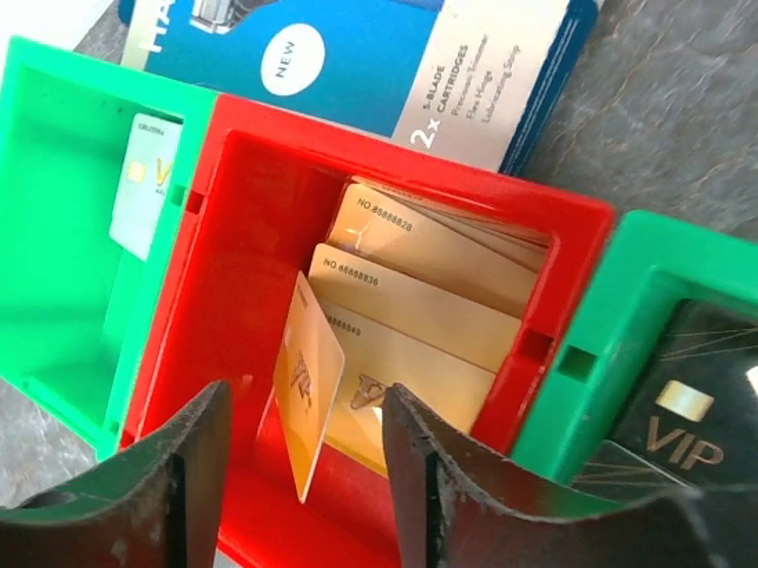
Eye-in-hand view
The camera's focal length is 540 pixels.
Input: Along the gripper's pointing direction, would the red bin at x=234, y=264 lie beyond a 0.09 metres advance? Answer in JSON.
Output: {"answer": false}
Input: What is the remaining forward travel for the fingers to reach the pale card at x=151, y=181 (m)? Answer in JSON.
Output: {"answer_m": 0.143}
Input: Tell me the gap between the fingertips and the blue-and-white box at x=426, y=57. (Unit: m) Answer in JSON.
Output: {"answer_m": 0.126}
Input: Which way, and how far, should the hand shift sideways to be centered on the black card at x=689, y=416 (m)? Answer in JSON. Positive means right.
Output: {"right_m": 0.112}
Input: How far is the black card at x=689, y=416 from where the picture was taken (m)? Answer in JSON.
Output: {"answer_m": 0.157}
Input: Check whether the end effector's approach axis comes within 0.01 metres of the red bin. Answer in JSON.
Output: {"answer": false}
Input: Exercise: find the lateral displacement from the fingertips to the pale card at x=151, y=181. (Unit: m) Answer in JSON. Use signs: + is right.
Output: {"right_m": -0.074}
